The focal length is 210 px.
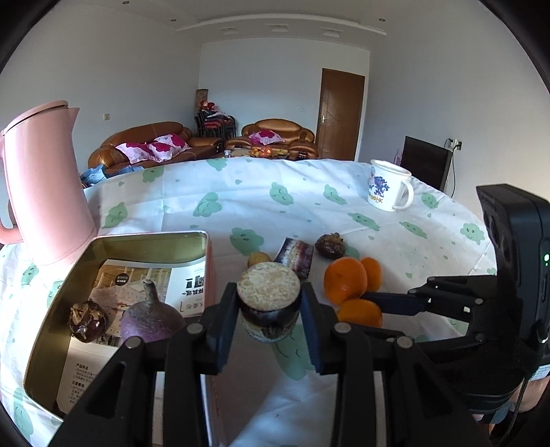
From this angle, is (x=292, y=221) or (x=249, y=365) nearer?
(x=249, y=365)

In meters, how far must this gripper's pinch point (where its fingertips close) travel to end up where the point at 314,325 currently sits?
0.053

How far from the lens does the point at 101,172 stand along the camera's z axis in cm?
93.2

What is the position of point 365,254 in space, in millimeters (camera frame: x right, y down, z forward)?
(134, 27, 270)

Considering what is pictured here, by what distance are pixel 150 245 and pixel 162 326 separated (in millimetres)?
119

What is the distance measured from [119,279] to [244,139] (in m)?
3.522

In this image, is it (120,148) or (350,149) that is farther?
(350,149)

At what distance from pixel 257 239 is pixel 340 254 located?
0.110 meters

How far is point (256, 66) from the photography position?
3257 mm

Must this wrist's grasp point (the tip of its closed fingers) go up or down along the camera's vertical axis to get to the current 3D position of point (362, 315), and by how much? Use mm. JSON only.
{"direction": "down", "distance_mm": 27}

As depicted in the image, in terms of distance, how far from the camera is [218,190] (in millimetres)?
383

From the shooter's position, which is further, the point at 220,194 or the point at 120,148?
the point at 120,148

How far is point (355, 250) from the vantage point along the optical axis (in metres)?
0.278

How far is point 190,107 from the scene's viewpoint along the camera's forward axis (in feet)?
11.598

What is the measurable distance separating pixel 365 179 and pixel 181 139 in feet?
10.018

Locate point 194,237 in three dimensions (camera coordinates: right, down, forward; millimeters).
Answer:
(-78, 2, 209)

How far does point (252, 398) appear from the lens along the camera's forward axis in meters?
0.116

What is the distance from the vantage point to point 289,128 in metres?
3.482

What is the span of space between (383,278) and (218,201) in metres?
0.293

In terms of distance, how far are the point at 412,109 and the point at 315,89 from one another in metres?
2.233

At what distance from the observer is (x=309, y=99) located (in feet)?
11.506

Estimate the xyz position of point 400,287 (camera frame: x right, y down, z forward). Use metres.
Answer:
(0.162, 0.064, 0.217)

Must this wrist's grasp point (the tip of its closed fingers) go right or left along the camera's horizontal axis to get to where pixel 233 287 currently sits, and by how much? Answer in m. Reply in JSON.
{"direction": "left", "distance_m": 0.019}

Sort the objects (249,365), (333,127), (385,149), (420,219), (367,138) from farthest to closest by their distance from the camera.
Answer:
(333,127), (367,138), (385,149), (420,219), (249,365)

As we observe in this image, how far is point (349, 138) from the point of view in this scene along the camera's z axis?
379.8 centimetres

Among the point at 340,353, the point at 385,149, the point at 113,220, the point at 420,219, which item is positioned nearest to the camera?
the point at 340,353

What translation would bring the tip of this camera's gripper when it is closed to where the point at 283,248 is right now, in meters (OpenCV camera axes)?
(0.015, -0.021, 0.088)
